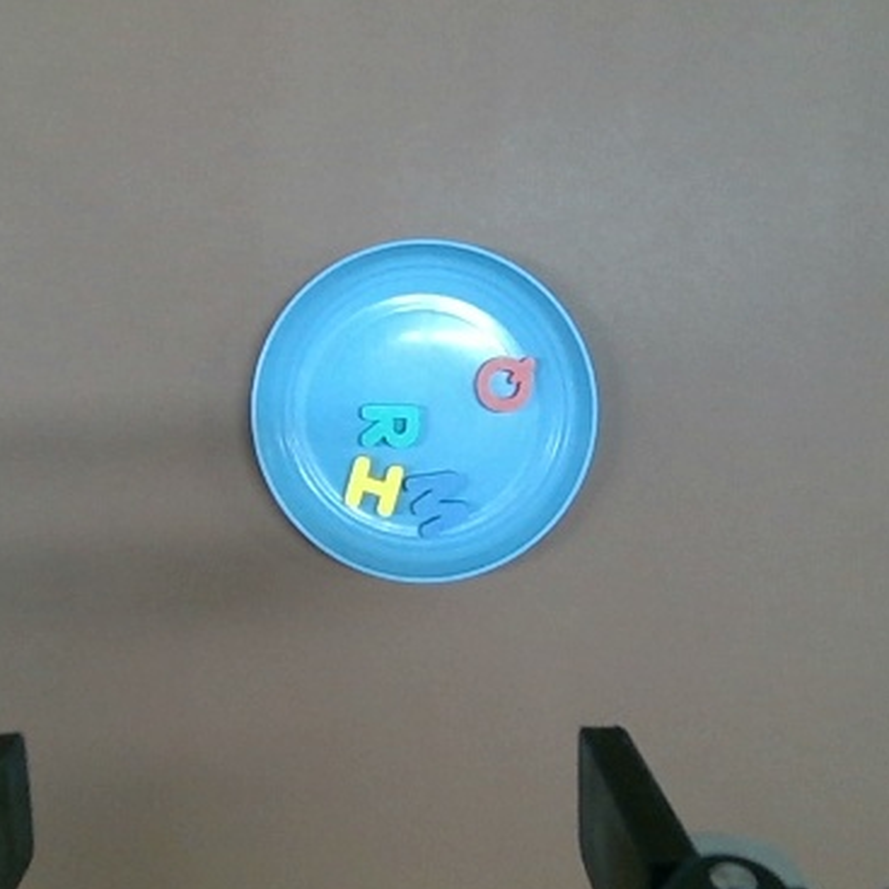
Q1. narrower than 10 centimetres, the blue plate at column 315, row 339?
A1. Nope

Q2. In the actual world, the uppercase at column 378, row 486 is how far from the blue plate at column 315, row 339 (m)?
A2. Approx. 0.094 metres

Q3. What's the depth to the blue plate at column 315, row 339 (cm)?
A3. Approx. 54.6 centimetres

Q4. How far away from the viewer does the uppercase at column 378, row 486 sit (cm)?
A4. Approx. 55.4 centimetres

